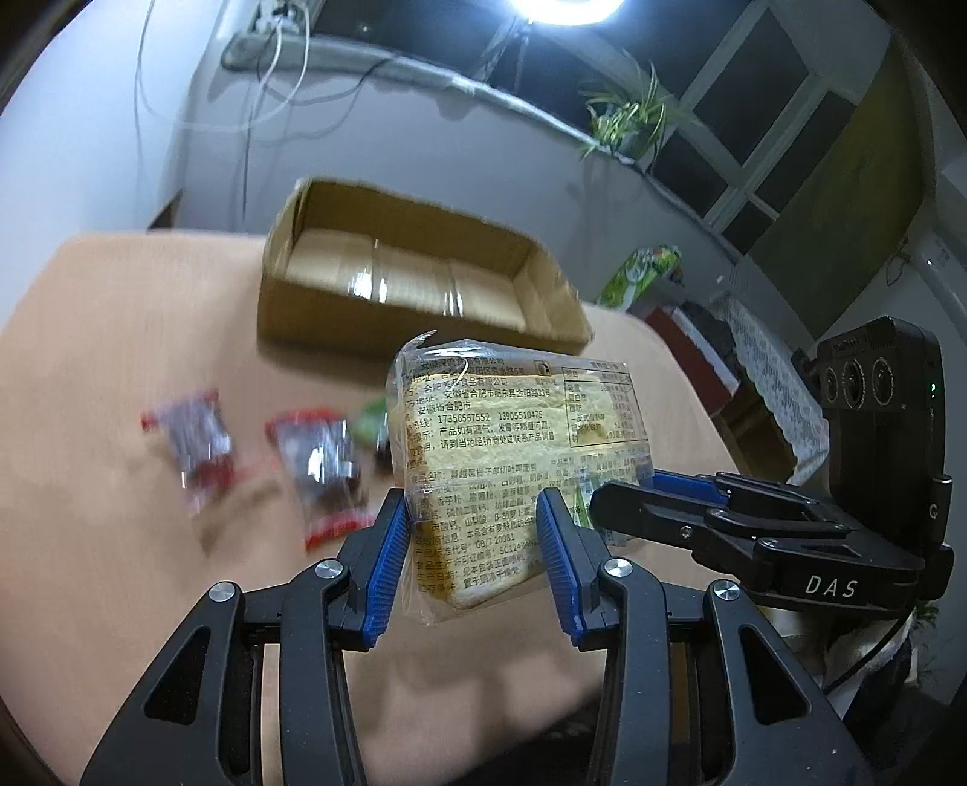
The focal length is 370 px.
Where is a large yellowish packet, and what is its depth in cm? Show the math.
Position in the image: (488, 424)
Opposite edges: (513, 347), (529, 577)
Apparent size = √((529 − 513)² + (577 − 347)²) = 231 px
Physical size ≈ 8.1 cm
Depth = focal length × physical size / apparent size = 370 × 8.1 / 231 = 13.0 cm
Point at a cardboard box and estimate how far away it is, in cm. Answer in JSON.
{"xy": [364, 268], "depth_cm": 31.5}
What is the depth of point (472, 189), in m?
0.687
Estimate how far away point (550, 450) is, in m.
0.129
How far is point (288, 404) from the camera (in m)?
0.212
